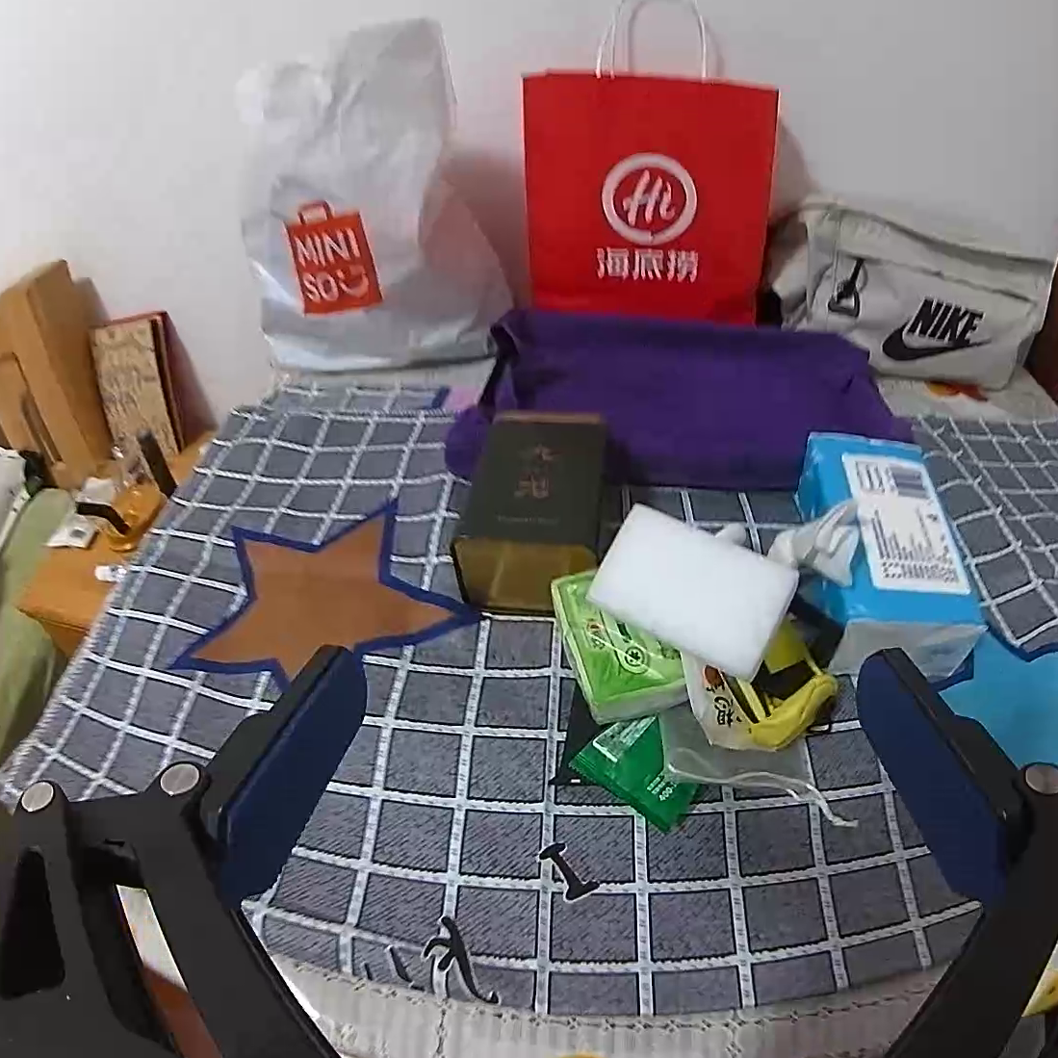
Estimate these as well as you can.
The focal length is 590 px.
Suppose the white rectangular foam sponge leans over sideways onto the brown felt star. Which side of the white rectangular foam sponge should be propped, right or left, camera's view?
Answer: Left.
If you average the pixel positions of the brown felt star and the white rectangular foam sponge, is the result to the left or right of the white rectangular foam sponge?
Answer: Left.
